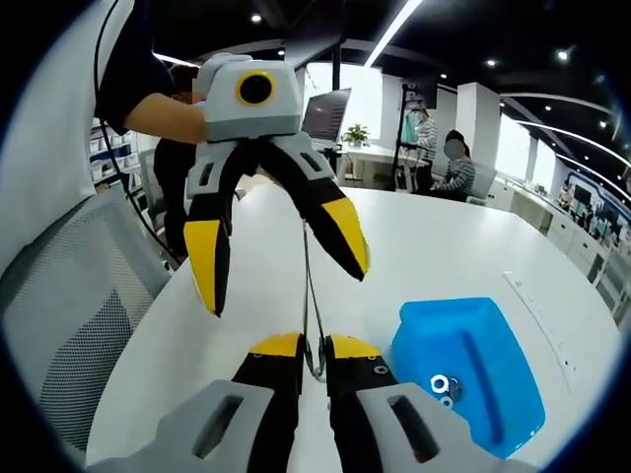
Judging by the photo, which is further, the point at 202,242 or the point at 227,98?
the point at 227,98

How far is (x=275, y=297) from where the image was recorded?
24.2 centimetres

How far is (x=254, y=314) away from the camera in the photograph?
0.214m

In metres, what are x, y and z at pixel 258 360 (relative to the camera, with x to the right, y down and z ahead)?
(-0.025, 0.051, 0.075)

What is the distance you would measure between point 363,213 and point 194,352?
437 mm

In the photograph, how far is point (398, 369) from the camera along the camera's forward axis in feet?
0.507

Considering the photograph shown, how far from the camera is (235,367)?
0.156 m

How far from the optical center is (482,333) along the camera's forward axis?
0.160 metres

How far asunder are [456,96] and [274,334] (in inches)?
206.18

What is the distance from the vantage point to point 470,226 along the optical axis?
466 mm

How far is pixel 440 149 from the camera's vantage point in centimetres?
322.8

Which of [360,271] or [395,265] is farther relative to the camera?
[395,265]

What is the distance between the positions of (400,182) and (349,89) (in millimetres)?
1797

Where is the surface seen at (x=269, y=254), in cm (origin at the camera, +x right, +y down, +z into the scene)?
(-7.4, 2.3, 31.9)

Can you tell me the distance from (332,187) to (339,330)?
0.485ft

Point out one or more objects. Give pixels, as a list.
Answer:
- container (483, 345)
- tweezers (308, 286)

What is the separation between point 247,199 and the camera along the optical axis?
0.540 m

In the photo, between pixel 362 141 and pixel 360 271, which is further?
pixel 362 141
